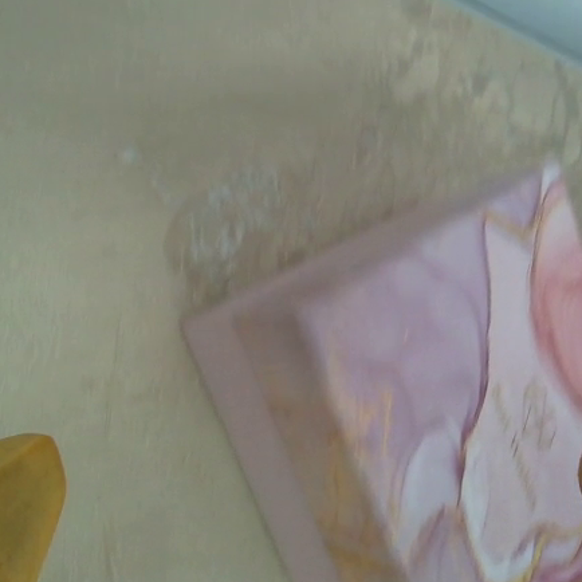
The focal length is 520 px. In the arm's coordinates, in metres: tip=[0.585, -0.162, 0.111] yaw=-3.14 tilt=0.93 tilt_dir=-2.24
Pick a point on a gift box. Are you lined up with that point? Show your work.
Gift box: pixel (411, 388)
Spot straight below the gripper: (130, 419)
Error right in the image: about 0.048 m
Error up in the image: about 0.011 m
Image right, in the arm's axes = (cos(yaw), sin(yaw)) = (cos(-3.14), sin(-3.14)) = (-1.000, -0.002)
Image up, in the arm's axes = (-sin(yaw), cos(yaw)) = (0.002, -1.000)
Move = error right * image right + error up * image up = 0.048 * (-1.000, -0.002) + 0.011 * (0.002, -1.000) = (-0.048, -0.011) m
Target = tip + move = (0.585, -0.162) + (-0.048, -0.011) = (0.537, -0.173) m
Distance to move = sqrt((-0.048)^2 + (-0.011)^2) = 0.049 m
Lined up (within 0.02 m)? 0.049 >= 0.02, so no
